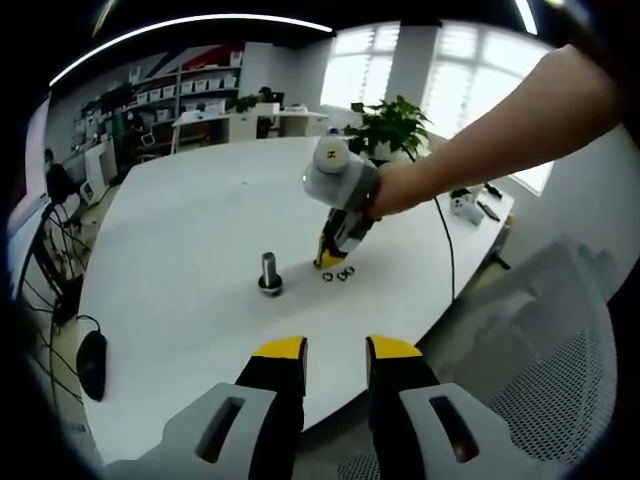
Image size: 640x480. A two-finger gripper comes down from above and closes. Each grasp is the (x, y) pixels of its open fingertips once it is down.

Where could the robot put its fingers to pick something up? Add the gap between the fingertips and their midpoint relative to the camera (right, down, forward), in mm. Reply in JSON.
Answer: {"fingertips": [[253, 275], [286, 274]], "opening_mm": 48, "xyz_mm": [-88, 42, 284]}

